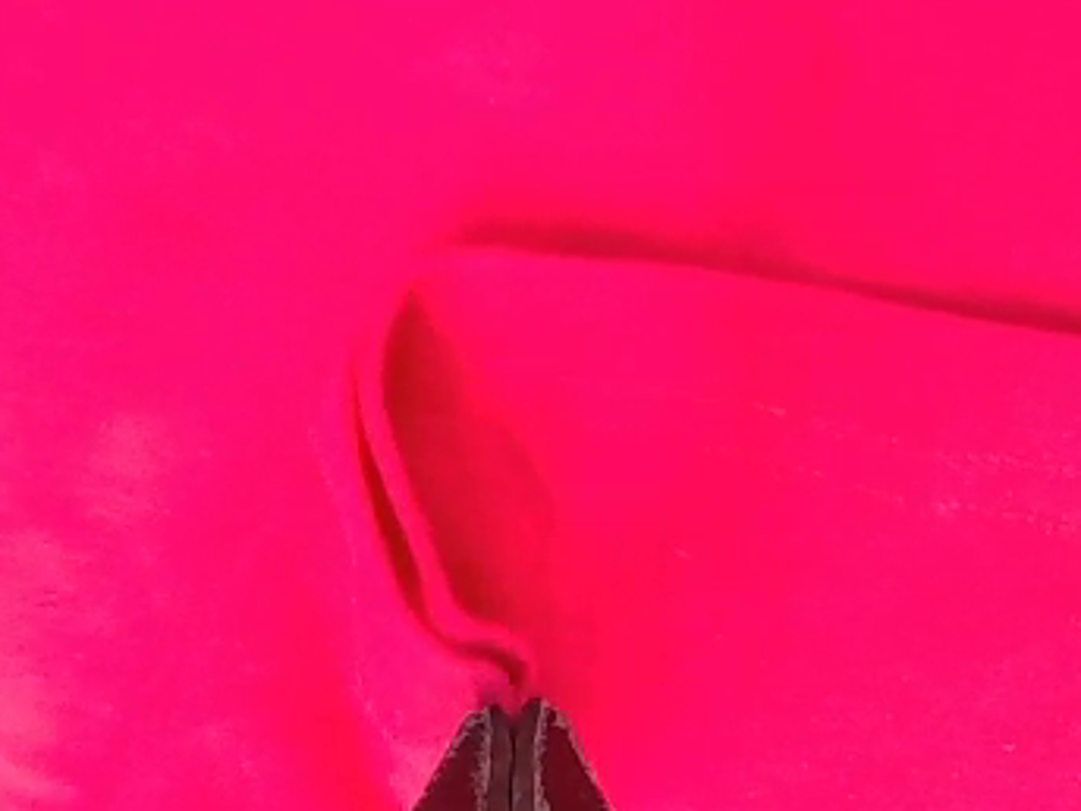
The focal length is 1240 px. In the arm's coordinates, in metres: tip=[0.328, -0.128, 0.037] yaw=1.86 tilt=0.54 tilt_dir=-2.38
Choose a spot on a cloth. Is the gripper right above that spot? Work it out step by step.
Cloth: pixel (868, 315)
Where the gripper would land: (540, 693)
Gap right in the picture ≈ 0.037 m
Gap up in the picture ≈ 0.051 m
Picture right, in the arm's axes = (cos(yaw), sin(yaw)) = (cos(1.86), sin(1.86)) = (-0.285, 0.958)
Picture up, in the arm's axes = (-sin(yaw), cos(yaw)) = (-0.958, -0.285)
Move = gap right · picture right + gap up · picture up = 0.037 · (-0.285, 0.958) + 0.051 · (-0.958, -0.285) = (-0.059, 0.021) m
Target = tip + move = (0.328, -0.128) + (-0.059, 0.021) = (0.269, -0.107) m
Length of the move = √((-0.059)² + 0.021²) = 0.063 m
Lined up (within 0.02 m)? 0.063 ≥ 0.02, so no
